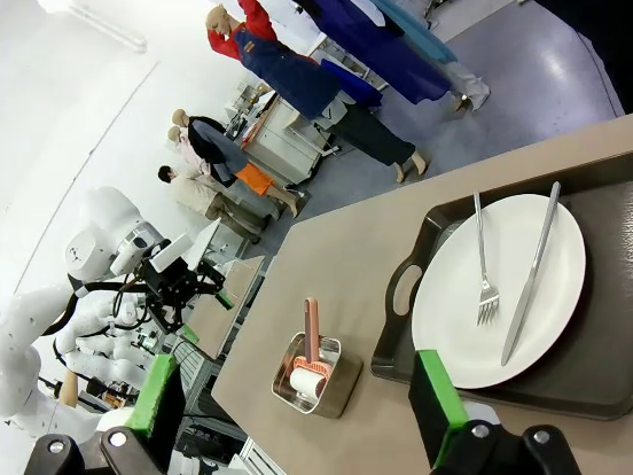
Question: What's the camera's distance to the dark tray at 626,313? Tell me briefly.
Answer: Around 0.32 metres.

Question: What's the camera's distance to the surface at 55,179? Tell me briefly.
Answer: Around 4.12 metres.

Question: What's the camera's distance to the surface at 166,308? Tell me briefly.
Answer: Around 0.76 metres.

Question: What's the camera's distance to the surface at 541,18? Tell me briefly.
Answer: Around 2.18 metres.

Question: What's the camera's distance to the surface at 15,184? Tell me briefly.
Answer: Around 3.87 metres.

